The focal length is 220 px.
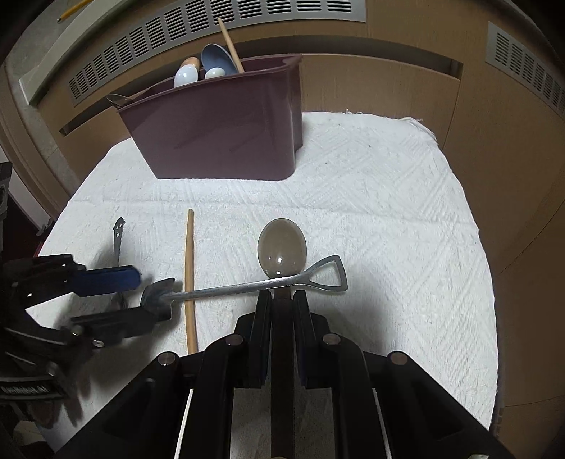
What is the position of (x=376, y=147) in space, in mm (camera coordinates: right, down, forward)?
(107, -94, 225)

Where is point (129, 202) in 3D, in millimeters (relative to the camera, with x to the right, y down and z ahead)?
(-186, -35, 223)

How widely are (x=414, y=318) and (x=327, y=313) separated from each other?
0.191 feet

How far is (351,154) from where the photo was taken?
22.0 centimetres

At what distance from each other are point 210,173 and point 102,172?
0.27 m

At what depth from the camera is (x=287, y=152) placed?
186 mm

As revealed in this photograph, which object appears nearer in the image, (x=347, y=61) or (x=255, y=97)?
(x=255, y=97)

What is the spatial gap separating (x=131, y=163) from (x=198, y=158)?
7.34 inches

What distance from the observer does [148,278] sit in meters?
0.16

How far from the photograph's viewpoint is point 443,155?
0.20 metres

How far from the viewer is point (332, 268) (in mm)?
144

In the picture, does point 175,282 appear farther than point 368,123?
No

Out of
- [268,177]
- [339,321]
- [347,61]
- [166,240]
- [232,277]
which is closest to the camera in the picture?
[339,321]

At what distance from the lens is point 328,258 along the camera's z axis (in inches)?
5.89

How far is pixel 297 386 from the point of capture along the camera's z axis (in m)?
0.10

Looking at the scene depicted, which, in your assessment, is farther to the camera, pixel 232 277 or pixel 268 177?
pixel 268 177

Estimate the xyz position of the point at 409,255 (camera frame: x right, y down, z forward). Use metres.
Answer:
(0.092, 0.018, 0.141)

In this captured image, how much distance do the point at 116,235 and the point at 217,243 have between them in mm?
132

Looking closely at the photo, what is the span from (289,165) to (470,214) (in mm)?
179

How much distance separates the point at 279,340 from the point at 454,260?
0.14 m

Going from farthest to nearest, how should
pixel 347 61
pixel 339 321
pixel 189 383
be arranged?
pixel 347 61
pixel 339 321
pixel 189 383

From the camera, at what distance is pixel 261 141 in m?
0.17

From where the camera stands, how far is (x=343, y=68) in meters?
0.24
